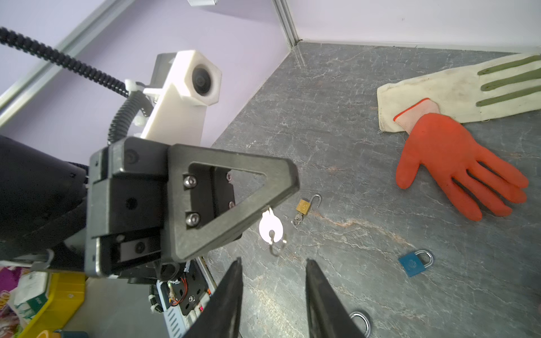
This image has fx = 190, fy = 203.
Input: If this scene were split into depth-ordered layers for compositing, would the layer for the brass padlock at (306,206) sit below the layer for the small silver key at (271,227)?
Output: yes
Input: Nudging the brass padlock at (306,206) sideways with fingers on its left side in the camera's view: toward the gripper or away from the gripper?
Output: away from the gripper
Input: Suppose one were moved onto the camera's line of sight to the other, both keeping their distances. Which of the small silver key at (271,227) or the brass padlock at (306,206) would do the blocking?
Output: the small silver key
